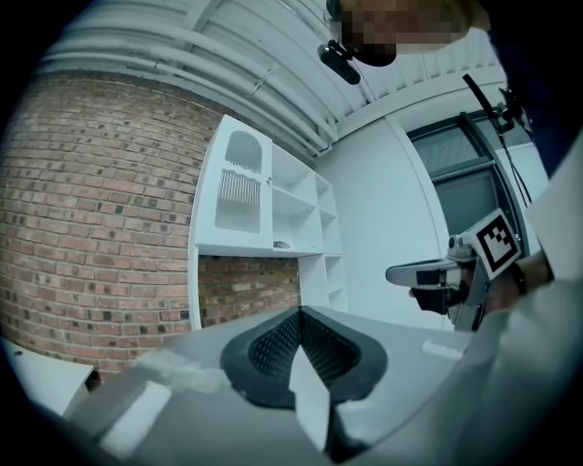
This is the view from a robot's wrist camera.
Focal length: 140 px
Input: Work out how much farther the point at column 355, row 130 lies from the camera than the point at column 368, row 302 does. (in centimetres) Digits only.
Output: 26.9
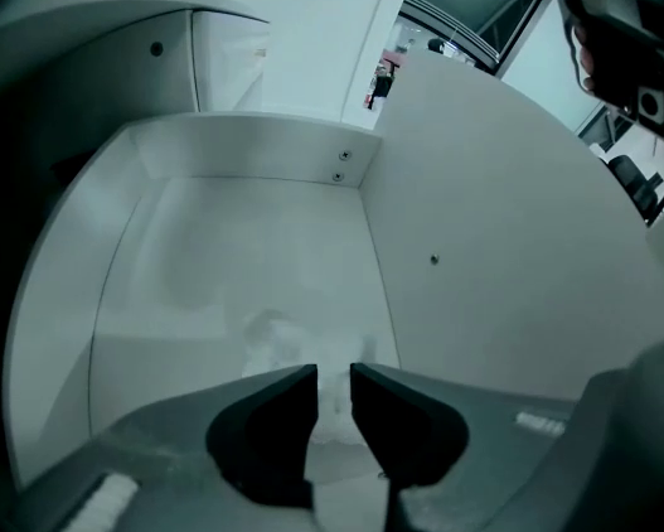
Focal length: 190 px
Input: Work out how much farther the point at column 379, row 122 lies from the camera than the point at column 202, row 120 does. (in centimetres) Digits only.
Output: 5.5
